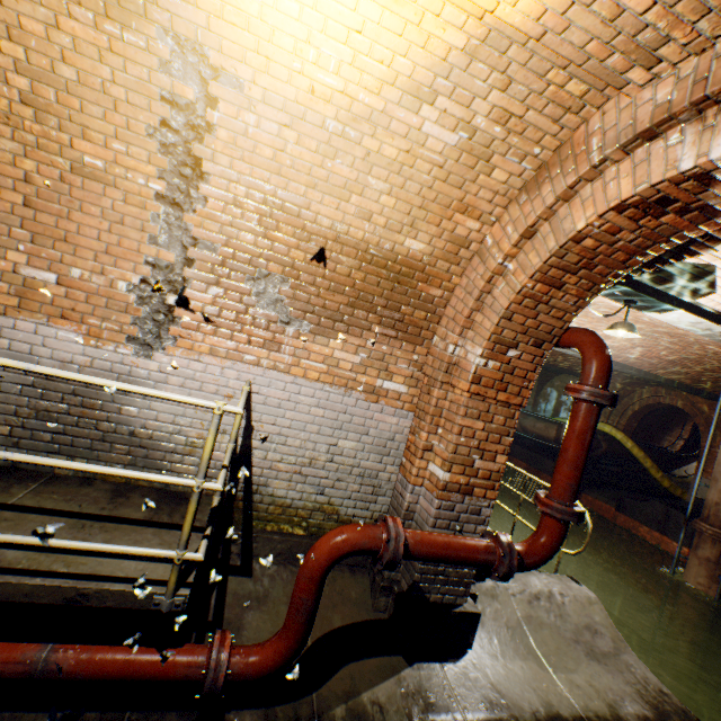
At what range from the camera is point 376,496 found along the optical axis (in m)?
4.09

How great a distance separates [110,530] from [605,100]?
4.64 m

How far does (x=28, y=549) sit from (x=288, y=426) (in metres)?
2.07

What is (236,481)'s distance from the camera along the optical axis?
368cm

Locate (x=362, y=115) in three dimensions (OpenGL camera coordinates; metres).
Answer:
(0.01, 1.84, -2.71)

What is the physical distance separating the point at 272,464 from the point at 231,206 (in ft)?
8.25

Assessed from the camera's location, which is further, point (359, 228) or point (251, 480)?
point (251, 480)

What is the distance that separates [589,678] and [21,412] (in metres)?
6.05

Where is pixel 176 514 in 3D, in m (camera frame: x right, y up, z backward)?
(-1.61, -1.34, -3.14)

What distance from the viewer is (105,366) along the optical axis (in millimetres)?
3279

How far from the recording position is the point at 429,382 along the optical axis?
3.89 m

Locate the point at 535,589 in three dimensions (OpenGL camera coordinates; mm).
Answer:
(2204, -2884, -4535)

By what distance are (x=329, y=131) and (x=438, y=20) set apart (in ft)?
3.26

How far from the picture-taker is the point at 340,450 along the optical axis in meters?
3.93

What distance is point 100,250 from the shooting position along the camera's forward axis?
10.3ft

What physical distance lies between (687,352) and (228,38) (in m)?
11.4

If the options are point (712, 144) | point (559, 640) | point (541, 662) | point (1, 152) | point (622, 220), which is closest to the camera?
point (712, 144)

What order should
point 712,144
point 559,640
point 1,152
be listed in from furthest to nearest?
point 559,640
point 1,152
point 712,144

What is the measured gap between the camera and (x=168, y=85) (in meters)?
2.60

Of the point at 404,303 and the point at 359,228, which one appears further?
the point at 404,303

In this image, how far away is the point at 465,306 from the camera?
11.6ft

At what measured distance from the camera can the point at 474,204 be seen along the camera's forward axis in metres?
3.23

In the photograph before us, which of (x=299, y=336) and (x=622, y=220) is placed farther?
(x=299, y=336)
